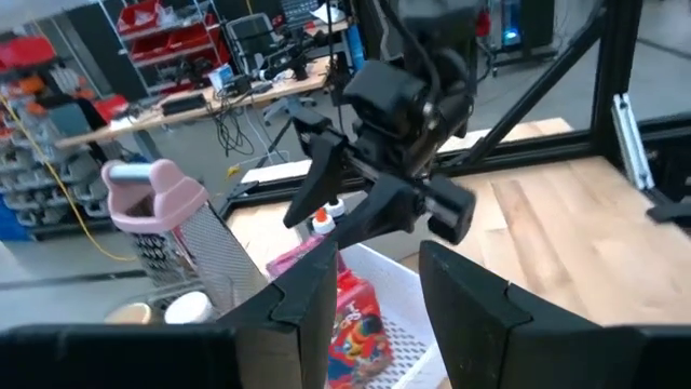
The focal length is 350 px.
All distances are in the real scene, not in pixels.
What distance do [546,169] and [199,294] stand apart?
0.587 m

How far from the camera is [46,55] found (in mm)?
2298

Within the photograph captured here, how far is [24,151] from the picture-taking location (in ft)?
8.109

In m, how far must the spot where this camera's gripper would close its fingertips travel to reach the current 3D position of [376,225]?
0.153

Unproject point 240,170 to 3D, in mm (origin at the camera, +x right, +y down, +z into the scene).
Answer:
(-934, -237, 3015)

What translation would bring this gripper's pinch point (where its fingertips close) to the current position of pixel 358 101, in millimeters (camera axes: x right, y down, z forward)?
(-2, -91, 149)

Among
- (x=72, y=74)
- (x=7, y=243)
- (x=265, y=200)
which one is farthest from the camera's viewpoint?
(x=7, y=243)

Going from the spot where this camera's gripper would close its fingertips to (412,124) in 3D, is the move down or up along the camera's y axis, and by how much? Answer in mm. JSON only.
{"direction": "up", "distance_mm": 74}

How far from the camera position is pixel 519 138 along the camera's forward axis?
2.373 ft

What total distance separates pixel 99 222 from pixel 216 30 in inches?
106.89

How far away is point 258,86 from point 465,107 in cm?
193.8

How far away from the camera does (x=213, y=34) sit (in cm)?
422.1

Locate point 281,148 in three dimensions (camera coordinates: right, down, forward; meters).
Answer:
(-0.610, -0.445, 3.177)

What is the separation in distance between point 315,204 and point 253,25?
12.501ft

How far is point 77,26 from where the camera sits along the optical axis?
4.380m

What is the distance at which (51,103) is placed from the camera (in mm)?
2208

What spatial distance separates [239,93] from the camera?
6.836ft

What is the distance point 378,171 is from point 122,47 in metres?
5.444

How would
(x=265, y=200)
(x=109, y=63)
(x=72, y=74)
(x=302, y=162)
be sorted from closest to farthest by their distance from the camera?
(x=265, y=200) < (x=302, y=162) < (x=72, y=74) < (x=109, y=63)

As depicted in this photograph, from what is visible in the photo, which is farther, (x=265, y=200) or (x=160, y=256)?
(x=265, y=200)

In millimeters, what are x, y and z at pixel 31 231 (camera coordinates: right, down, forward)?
(-2653, 285, 2899)

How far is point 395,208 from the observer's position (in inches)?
10.35

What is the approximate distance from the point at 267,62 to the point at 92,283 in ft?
5.835

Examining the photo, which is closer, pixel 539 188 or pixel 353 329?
pixel 353 329

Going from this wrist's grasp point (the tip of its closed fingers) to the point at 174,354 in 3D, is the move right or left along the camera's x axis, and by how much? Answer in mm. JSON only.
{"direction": "left", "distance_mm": 28}

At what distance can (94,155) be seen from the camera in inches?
103.75

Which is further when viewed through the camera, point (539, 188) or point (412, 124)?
point (539, 188)
